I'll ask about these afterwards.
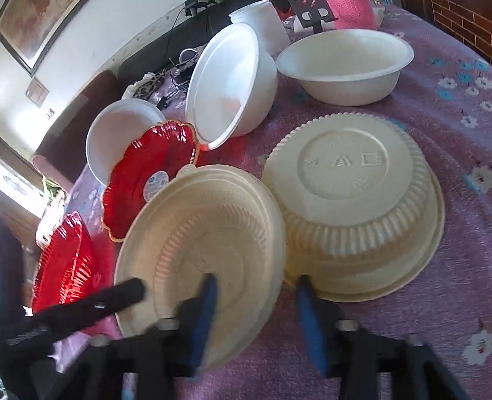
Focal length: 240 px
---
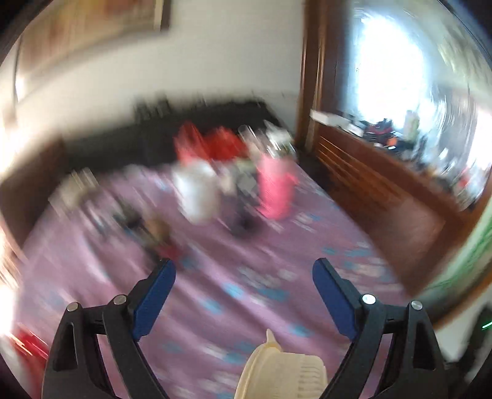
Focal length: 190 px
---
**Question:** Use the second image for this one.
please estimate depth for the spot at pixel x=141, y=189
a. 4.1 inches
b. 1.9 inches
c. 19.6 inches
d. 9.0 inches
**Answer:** c

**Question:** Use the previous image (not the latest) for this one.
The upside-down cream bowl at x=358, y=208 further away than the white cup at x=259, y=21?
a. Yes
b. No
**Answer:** b

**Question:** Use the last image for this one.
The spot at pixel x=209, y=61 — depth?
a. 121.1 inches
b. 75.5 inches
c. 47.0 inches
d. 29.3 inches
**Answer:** c

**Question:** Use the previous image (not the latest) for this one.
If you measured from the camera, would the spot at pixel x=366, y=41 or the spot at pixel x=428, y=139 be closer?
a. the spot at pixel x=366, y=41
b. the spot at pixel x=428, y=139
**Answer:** b

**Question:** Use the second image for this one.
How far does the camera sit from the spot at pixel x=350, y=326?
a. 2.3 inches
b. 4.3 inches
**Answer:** a

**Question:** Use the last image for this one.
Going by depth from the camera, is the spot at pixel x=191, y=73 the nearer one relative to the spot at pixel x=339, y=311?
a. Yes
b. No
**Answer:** b

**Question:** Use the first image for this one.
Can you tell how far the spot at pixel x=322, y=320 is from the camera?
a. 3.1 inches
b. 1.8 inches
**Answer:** a

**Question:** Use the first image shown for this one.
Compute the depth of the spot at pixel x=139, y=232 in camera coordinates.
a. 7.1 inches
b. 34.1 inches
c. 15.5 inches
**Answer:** a

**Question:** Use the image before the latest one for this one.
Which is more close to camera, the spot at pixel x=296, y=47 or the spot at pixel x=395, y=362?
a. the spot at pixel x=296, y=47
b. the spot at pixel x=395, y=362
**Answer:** b

